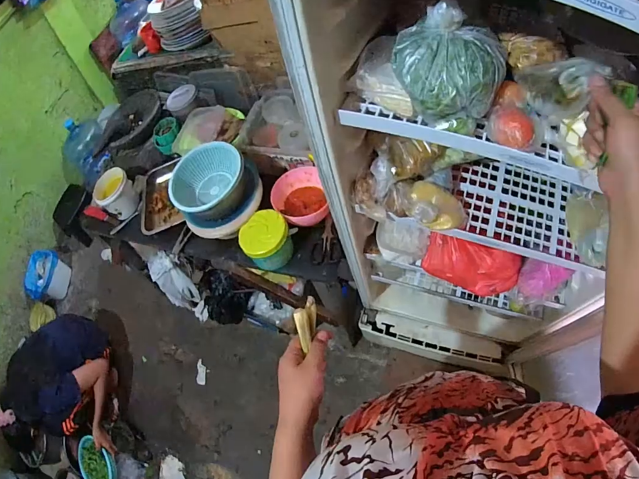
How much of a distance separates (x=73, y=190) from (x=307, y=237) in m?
2.126

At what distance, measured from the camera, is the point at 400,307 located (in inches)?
44.13

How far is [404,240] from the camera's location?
0.747 meters

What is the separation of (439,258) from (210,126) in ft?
2.329

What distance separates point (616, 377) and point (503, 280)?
41.4cm

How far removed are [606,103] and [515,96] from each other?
120mm

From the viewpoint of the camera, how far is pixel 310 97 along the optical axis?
0.386 metres

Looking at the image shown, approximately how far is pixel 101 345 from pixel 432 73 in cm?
182.1

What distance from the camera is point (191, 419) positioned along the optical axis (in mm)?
1411

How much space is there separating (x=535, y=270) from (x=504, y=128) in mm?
418

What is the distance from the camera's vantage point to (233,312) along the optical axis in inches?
50.73

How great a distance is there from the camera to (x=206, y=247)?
967 mm

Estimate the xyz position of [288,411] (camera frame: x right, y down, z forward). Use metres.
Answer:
(-0.048, 0.212, 0.437)

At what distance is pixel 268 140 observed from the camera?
98.8 cm

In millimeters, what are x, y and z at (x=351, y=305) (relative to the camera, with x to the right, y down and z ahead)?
(111, 234, 1312)

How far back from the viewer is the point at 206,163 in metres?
0.908

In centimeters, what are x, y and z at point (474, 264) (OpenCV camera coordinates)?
(29.0, 4.5, 66.2)

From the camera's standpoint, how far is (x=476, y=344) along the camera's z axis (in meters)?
1.061
